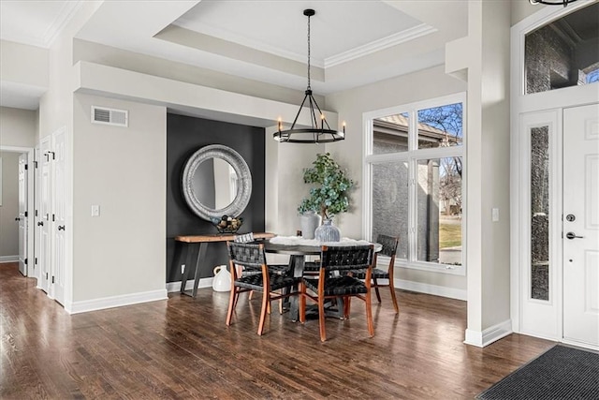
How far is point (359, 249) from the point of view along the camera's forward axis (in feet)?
12.9

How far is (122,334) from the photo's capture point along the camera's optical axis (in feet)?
13.0

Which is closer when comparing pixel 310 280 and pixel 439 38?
pixel 310 280

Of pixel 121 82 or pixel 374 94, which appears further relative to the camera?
pixel 374 94

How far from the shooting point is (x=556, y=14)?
12.4ft

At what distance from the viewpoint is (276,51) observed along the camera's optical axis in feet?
19.3

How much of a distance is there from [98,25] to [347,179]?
3.91 metres

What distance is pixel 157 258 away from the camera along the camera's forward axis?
17.8ft

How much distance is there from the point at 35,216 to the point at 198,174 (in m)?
3.07

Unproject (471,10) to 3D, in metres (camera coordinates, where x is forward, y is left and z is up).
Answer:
(3.78, -1.51, 1.67)

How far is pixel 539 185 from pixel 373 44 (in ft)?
9.34

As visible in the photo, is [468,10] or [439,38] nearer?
[468,10]

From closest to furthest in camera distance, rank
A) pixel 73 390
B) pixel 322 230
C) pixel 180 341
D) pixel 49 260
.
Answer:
pixel 73 390, pixel 180 341, pixel 322 230, pixel 49 260

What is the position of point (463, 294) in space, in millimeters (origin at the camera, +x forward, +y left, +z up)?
(5359, -2052, -1181)

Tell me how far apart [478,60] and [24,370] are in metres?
4.34

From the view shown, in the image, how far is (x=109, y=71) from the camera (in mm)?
4746

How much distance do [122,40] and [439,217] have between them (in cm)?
448

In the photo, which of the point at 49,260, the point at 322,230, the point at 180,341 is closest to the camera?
the point at 180,341

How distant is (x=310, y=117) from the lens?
21.9 ft

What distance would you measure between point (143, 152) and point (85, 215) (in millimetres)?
1018

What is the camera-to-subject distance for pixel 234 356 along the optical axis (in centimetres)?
338

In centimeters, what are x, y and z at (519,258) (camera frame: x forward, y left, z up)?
(401, -206, -54)

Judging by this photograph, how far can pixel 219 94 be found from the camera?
5.66 m
